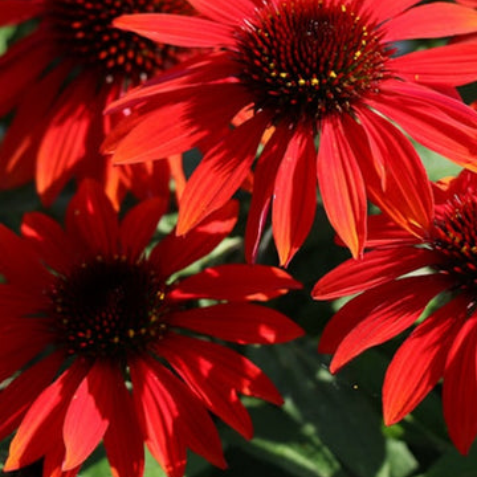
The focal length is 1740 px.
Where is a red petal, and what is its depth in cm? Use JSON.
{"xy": [463, 384], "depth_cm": 33.5}
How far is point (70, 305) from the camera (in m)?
0.374
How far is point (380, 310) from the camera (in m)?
0.347
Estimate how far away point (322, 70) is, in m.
0.358
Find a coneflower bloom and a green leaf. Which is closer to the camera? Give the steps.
Coneflower bloom: at (313, 85), depth ≈ 35.7 cm
Green leaf: at (327, 410), depth ≈ 39.6 cm
Comparison: 35.7 < 39.6
Closer: coneflower bloom
